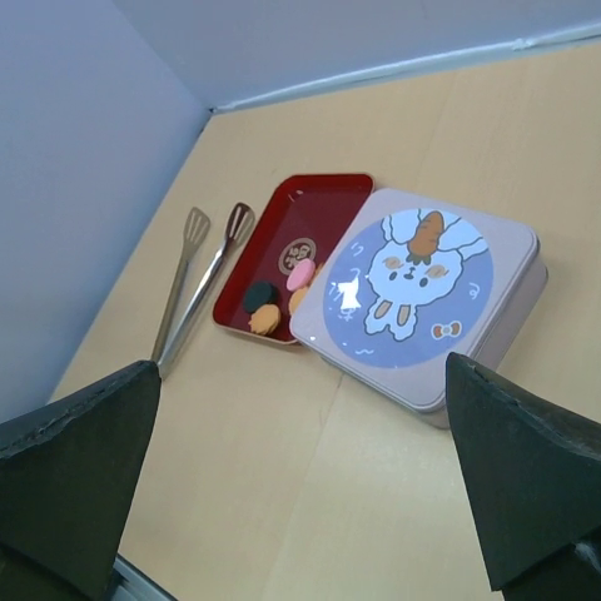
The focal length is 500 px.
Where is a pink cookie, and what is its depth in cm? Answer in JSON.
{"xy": [303, 272], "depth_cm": 57.3}
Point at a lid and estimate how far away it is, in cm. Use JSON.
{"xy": [417, 281], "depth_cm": 43.4}
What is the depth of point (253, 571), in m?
0.453
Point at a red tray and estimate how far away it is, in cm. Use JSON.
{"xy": [311, 209], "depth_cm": 65.2}
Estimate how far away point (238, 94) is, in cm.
93.3
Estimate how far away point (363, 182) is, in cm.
61.4
